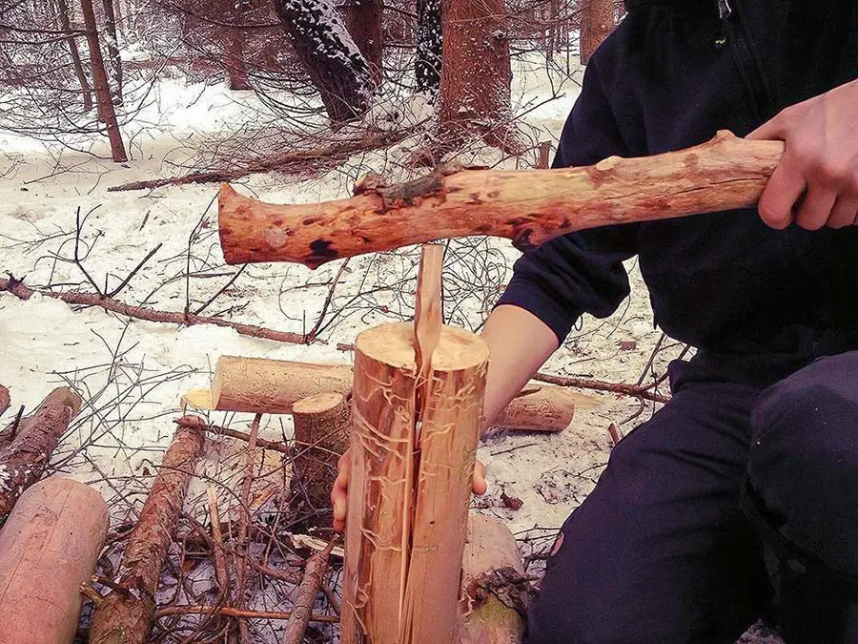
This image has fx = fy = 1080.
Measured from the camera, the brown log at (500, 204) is 77.2 centimetres away.
